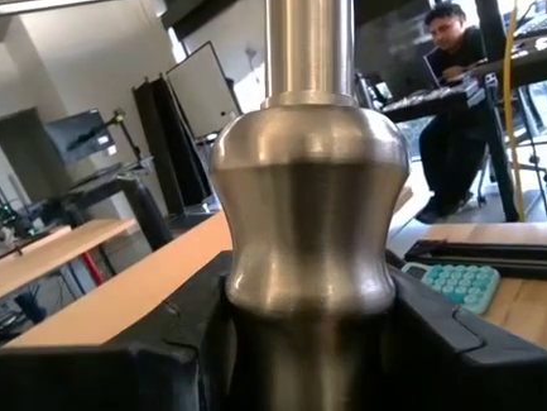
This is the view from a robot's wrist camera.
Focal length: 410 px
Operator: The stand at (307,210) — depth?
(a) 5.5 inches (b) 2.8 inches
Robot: b
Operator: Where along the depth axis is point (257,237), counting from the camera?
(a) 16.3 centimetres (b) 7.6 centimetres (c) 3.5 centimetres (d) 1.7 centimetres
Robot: b
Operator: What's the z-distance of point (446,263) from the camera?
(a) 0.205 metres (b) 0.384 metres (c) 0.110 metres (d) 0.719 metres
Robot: d
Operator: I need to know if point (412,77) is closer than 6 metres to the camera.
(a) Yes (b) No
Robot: a
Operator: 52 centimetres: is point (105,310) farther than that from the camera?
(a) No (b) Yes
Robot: b
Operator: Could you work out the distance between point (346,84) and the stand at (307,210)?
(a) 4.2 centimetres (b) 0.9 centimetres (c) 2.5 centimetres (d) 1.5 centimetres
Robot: c
